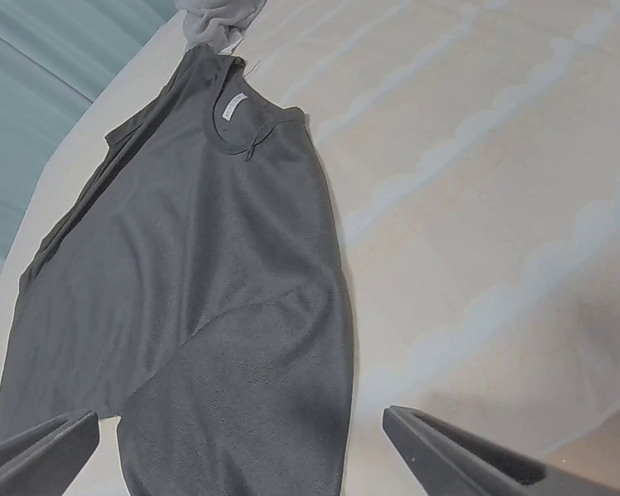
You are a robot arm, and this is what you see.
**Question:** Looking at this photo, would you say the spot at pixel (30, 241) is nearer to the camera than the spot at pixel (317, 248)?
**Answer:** no

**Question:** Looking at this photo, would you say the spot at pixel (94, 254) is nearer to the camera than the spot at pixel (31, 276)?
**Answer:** yes

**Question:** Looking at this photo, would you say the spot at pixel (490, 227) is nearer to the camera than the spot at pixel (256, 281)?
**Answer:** yes

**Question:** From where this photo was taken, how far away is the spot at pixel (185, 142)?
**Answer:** 316 mm

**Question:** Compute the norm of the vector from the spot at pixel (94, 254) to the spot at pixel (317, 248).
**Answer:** 301 mm

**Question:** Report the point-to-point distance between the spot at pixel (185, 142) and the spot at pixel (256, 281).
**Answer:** 218 mm

